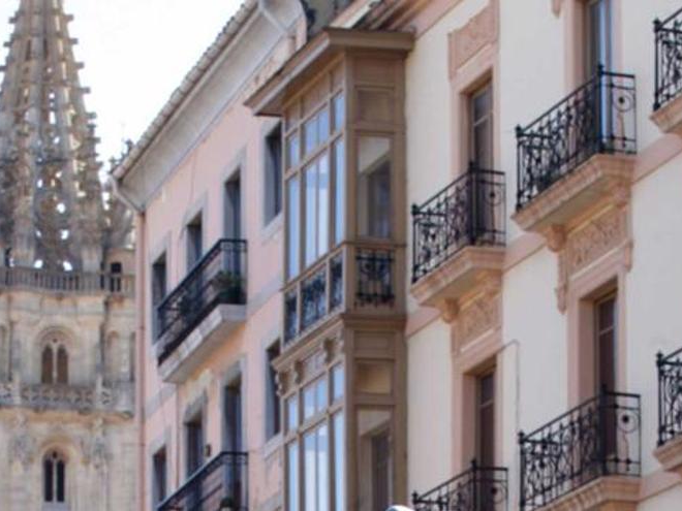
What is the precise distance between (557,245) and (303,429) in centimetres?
606

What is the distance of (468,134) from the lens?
1568 inches

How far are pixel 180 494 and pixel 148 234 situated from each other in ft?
18.6

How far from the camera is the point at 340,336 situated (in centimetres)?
4060

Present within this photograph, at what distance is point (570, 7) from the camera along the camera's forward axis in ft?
123

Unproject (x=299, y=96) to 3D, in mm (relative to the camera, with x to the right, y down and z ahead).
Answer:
(-440, -1675, 42716)

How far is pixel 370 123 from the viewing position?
41380 millimetres

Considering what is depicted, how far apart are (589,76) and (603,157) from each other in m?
1.74

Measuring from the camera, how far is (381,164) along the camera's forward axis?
41287 millimetres

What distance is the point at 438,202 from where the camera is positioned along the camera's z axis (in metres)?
39.7

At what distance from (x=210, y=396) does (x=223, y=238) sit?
7.45ft

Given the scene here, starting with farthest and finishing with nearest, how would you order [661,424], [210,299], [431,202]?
[210,299]
[431,202]
[661,424]

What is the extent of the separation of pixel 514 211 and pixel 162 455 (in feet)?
50.1

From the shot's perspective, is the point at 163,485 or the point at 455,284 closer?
the point at 455,284

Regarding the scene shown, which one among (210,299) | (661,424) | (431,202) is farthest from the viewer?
(210,299)

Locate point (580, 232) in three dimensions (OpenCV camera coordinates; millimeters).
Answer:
(2132, -203, 36209)

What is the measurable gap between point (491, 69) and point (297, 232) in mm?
4119

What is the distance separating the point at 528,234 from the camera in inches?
1475

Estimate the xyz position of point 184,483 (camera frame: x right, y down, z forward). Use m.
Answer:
(-1.92, 2.80, 49.80)

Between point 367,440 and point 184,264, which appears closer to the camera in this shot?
point 367,440

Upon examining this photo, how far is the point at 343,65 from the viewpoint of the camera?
41315 mm

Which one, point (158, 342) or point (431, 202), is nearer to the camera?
point (431, 202)

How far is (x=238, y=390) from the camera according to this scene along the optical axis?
4827 cm
